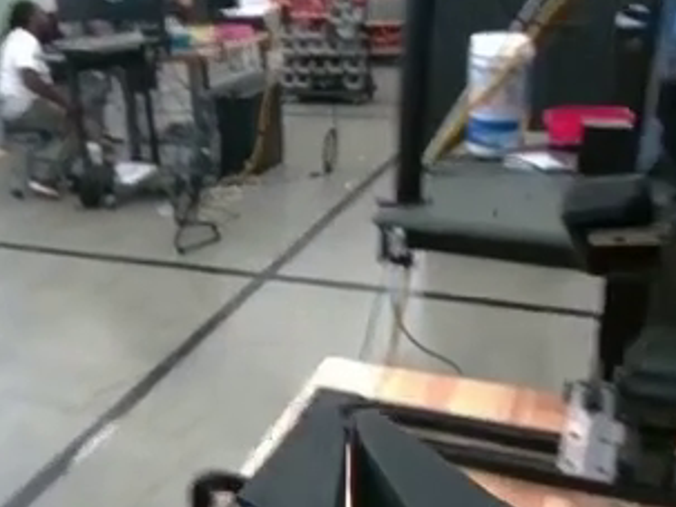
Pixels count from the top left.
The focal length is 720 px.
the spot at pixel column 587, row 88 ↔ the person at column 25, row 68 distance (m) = 3.51
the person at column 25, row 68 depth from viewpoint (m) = 4.03
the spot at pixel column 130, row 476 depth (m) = 2.04
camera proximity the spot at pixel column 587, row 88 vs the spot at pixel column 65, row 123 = spot at pixel column 587, row 88
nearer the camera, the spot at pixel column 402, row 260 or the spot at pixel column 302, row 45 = spot at pixel column 402, row 260
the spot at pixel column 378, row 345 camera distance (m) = 2.73
